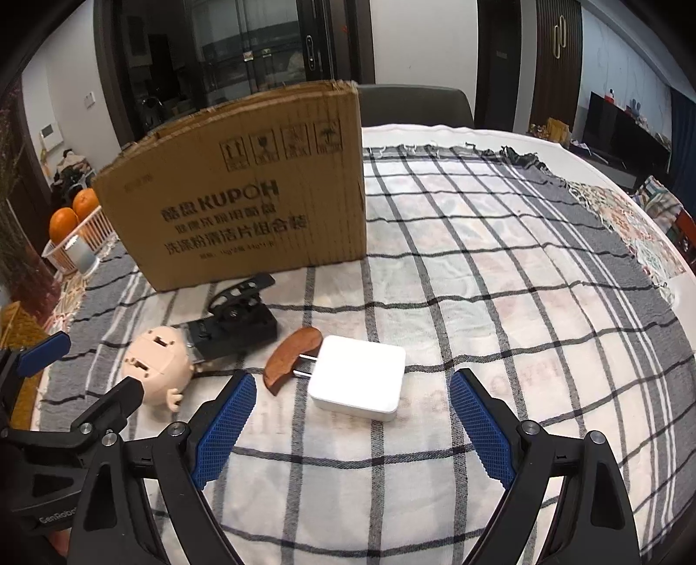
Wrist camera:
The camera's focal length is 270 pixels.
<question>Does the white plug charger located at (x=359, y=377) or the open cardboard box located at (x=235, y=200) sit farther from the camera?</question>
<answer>The open cardboard box.</answer>
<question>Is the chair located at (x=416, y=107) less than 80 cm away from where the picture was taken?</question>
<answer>Yep.</answer>
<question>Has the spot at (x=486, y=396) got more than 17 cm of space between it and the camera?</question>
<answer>Nope.</answer>
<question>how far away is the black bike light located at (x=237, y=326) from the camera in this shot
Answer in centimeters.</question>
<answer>17.0 cm.</answer>
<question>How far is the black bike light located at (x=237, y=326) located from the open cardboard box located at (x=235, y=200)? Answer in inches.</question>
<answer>3.7 in.</answer>
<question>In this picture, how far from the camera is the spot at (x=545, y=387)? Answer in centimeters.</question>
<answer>15.3 cm.</answer>
